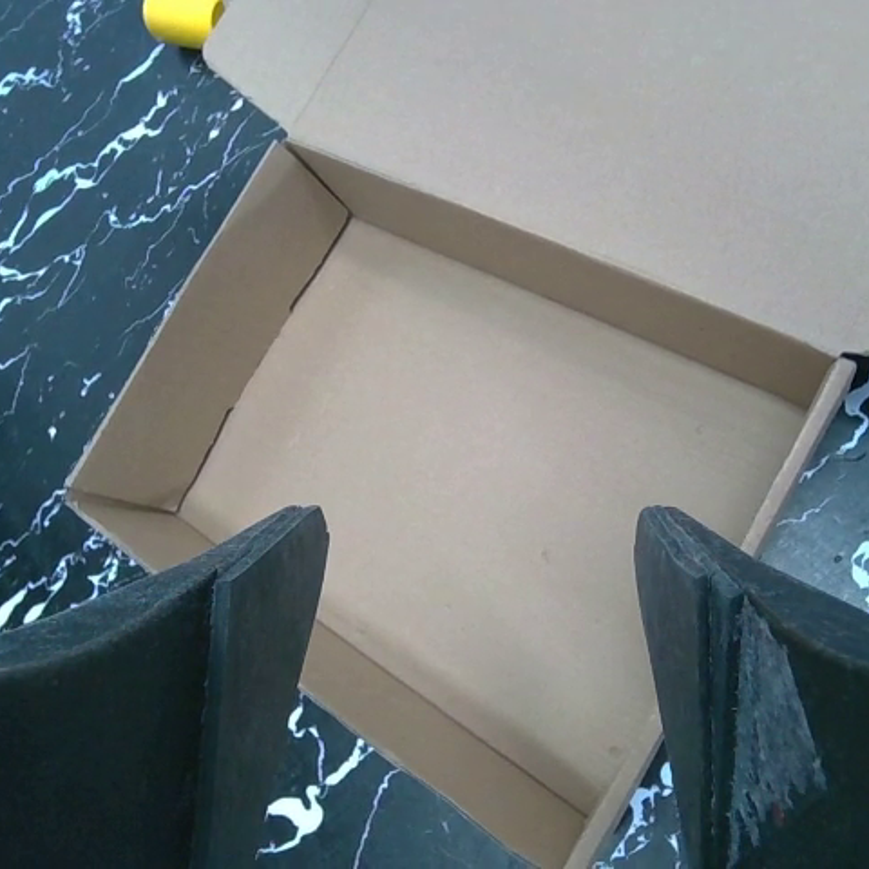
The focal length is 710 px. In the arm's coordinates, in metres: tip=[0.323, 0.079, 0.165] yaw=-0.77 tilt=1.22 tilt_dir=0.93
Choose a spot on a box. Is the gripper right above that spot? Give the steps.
Box: pixel (558, 257)
Where the gripper would land: (600, 593)
Gap right in the picture ~ -0.002 m
Gap up in the picture ~ 0.121 m
Picture right, in the arm's axes = (cos(yaw), sin(yaw)) = (cos(-0.77), sin(-0.77)) = (0.718, -0.696)
Picture up, in the arm's axes = (-sin(yaw), cos(yaw)) = (0.696, 0.718)
Move = gap right * picture right + gap up * picture up = -0.002 * (0.718, -0.696) + 0.121 * (0.696, 0.718) = (0.083, 0.088) m
Goal = tip + move = (0.323, 0.079) + (0.083, 0.088) = (0.406, 0.167) m
Length of the move = sqrt(0.083**2 + 0.088**2) = 0.121 m
Lined up (within 0.02 m)? 0.121 >= 0.02, so no
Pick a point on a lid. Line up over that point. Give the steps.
Lid: pixel (857, 172)
Where the gripper would land: (600, 593)
Gap right in the picture ~ 0.104 m
Gap up in the picture ~ 0.126 m
Picture right, in the arm's axes = (cos(yaw), sin(yaw)) = (cos(-0.77), sin(-0.77)) = (0.718, -0.696)
Picture up, in the arm's axes = (-sin(yaw), cos(yaw)) = (0.696, 0.718)
Move = gap right * picture right + gap up * picture up = 0.104 * (0.718, -0.696) + 0.126 * (0.696, 0.718) = (0.162, 0.018) m
Goal = tip + move = (0.323, 0.079) + (0.162, 0.018) = (0.485, 0.097) m
Length of the move = sqrt(0.162**2 + 0.018**2) = 0.163 m
Lined up before moving (within 0.02 m)? 0.163 >= 0.02, so no
